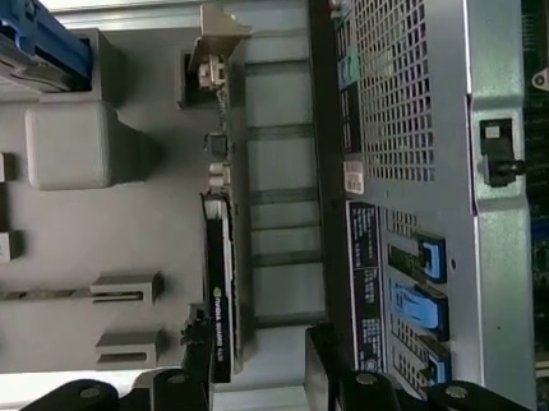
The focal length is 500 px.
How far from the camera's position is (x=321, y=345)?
0.135m

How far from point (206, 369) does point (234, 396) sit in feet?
0.751

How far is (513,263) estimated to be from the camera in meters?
0.154

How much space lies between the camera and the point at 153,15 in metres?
0.300

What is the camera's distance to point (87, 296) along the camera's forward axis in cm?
27.8

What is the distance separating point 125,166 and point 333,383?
0.147 metres

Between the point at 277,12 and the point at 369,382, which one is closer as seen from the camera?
the point at 369,382

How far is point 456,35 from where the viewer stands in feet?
0.500

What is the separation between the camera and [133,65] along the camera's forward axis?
296 millimetres

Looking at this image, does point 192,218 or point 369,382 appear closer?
point 369,382

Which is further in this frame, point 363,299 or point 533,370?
point 363,299

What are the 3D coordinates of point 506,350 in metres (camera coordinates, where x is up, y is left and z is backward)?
(-0.043, -0.069, -0.156)

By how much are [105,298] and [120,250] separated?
1.41 inches

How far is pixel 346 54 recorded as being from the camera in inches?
10.88

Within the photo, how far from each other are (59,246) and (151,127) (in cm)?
9.3

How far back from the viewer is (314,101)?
297 mm

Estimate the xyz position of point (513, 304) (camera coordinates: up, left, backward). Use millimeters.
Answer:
(-29, -71, -155)

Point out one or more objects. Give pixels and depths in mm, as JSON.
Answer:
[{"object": "gpu", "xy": [220, 291], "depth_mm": 236}]
